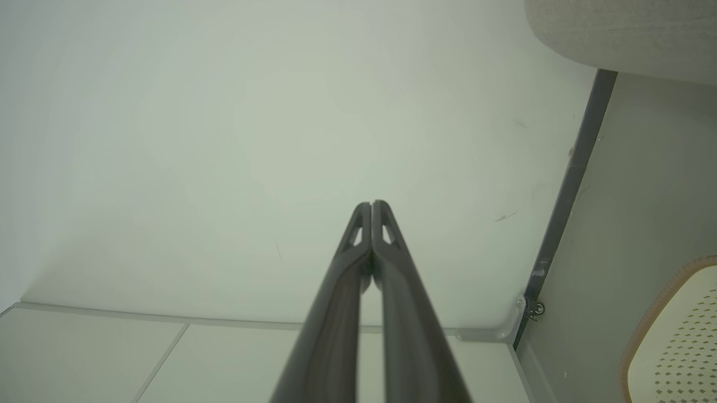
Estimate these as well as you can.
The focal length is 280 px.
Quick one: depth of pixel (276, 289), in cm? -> The camera is 93.0 centimeters from pixel (276, 289).
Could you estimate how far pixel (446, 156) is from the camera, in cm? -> Roughly 70.2 centimeters.
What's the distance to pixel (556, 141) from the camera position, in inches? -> It's roughly 26.6 inches from the lens.
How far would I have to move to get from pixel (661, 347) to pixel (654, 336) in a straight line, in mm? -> Roughly 32 millimeters.
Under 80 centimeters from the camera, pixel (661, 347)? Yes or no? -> Yes
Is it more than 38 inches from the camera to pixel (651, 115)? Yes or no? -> No
